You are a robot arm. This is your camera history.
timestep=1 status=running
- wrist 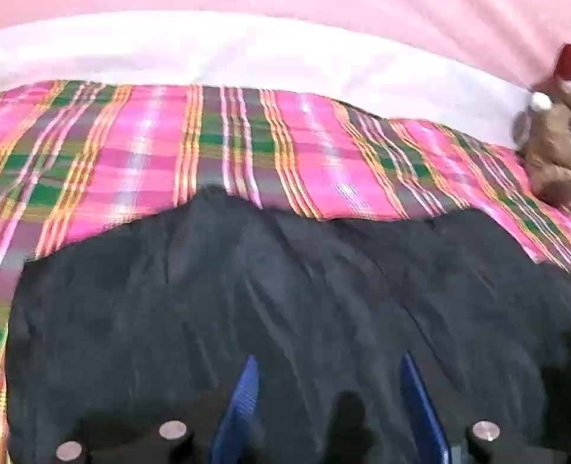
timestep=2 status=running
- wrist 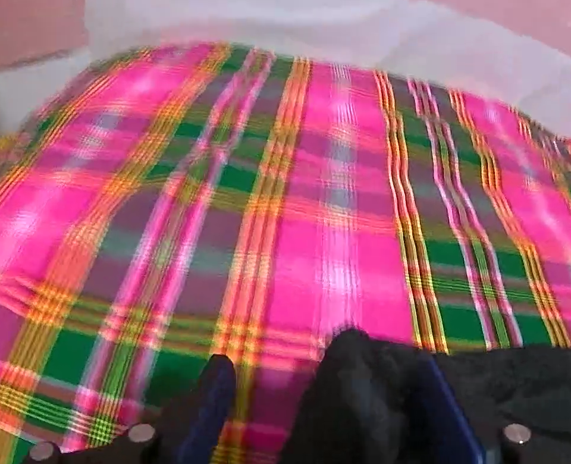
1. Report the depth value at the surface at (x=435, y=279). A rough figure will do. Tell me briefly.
About 28 cm from the camera.
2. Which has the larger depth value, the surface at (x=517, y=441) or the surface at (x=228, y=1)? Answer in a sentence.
The surface at (x=228, y=1) is more distant.
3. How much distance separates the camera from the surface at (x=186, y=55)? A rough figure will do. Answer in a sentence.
That's 54 cm.
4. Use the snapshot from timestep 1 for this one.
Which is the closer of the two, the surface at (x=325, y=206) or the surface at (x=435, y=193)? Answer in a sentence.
That would be the surface at (x=325, y=206).
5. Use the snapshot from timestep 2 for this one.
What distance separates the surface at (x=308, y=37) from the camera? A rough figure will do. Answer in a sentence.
It's about 58 cm away.
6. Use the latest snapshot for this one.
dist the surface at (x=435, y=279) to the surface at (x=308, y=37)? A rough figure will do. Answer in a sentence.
I get 50 cm.
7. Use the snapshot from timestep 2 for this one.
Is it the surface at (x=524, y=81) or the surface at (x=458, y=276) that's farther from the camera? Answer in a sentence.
The surface at (x=524, y=81), it's more distant.
